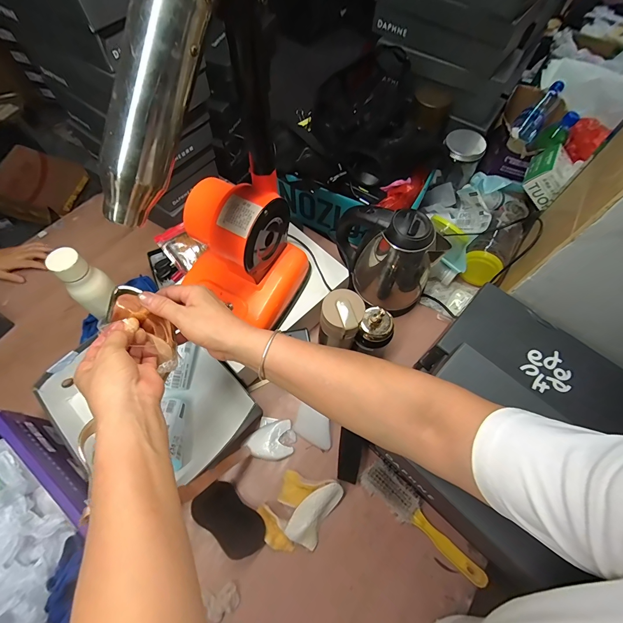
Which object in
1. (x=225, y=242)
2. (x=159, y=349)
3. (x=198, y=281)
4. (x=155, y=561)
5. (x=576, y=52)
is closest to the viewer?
(x=155, y=561)

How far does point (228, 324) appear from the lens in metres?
0.347

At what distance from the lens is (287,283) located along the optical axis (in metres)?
0.576

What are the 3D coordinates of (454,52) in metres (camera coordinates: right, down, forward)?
(0.298, -0.539, 0.670)

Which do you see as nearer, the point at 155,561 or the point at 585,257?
the point at 155,561

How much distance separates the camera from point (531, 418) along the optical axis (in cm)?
25.3

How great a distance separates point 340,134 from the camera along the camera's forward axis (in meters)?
0.702

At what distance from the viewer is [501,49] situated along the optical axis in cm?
63.1

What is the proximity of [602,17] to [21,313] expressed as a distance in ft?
6.324

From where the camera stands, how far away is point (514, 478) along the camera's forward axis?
23.1cm

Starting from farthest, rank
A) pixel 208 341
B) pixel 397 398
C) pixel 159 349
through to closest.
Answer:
pixel 159 349 → pixel 208 341 → pixel 397 398

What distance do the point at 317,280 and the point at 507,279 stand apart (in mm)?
402

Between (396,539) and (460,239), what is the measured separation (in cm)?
60.5

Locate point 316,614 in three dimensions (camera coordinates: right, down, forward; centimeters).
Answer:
(0.7, 47.3, 50.3)

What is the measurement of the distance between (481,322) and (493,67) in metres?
0.555

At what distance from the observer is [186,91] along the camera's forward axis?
0.873 feet

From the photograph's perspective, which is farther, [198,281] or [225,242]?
[198,281]

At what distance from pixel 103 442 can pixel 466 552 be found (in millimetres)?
571

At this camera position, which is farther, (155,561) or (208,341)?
(208,341)

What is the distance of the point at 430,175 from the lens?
0.718 m

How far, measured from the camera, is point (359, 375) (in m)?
0.316

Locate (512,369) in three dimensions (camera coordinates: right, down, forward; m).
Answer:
(0.305, 0.088, 0.490)

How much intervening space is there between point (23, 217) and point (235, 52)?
1838mm
